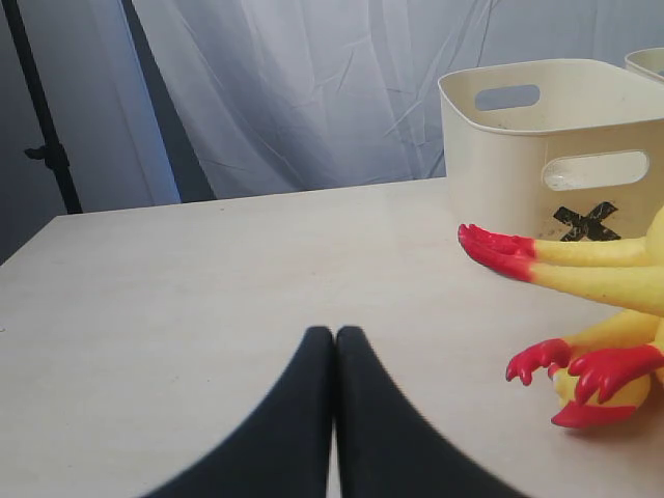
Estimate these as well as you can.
Prompt: Am I right that pixel [551, 440] is closer to the camera than pixel [417, 198], or not? Return a boolean.
Response: true

Prompt: Is pixel [405, 328] farther from the camera than pixel [247, 173]? Return a boolean.
Response: false

Prompt: What's the distance from my viewpoint to pixel [276, 78] (m)?
Response: 0.819 m

Prompt: How much distance lies between pixel [211, 55] and pixel [276, 78], point to point (m)?
Response: 0.118 m

Prompt: Distance from camera to pixel [211, 55] minus distance to pixel [361, 447]: what is it (m)?
Response: 0.769 m

